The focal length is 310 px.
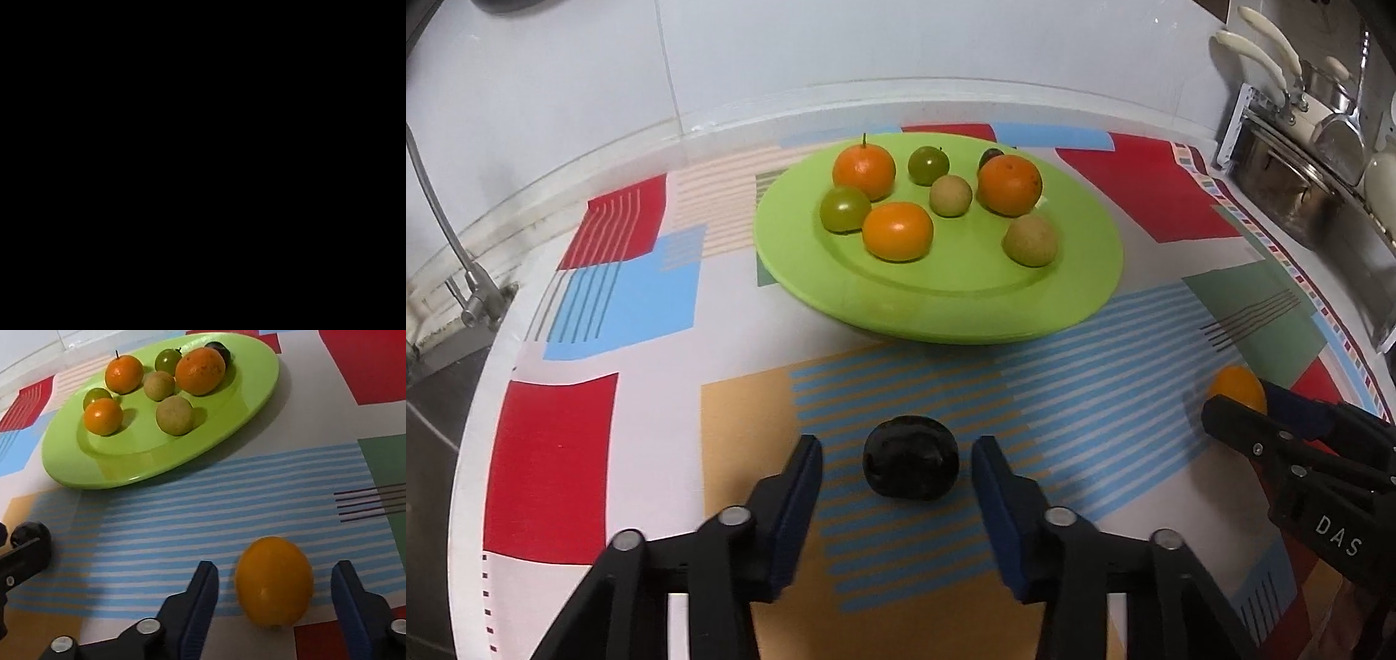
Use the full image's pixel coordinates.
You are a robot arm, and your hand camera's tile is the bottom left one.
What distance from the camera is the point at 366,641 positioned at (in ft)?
0.21

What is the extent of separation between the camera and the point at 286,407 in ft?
0.69

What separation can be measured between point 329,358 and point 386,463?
140 mm

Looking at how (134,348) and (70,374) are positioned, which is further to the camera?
(70,374)

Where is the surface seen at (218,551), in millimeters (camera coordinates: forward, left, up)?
(152, -7, -28)

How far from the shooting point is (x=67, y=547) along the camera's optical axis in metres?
0.19

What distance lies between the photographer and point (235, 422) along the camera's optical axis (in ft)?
0.60

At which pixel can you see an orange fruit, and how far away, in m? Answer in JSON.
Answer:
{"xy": [274, 588], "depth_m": 0.105}

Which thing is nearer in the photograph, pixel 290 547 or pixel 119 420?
pixel 290 547

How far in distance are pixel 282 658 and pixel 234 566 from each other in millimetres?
50

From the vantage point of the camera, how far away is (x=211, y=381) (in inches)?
8.88

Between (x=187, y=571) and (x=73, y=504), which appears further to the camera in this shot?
(x=73, y=504)

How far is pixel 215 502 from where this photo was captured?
0.565 feet

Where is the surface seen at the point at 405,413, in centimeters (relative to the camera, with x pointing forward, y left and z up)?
(17.3, -14.0, 5.8)

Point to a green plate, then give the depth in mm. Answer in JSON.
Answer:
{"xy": [251, 404], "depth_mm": 193}

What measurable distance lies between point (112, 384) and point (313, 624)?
263 mm

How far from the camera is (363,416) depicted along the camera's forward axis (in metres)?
0.18

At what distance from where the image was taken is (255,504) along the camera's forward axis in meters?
0.16
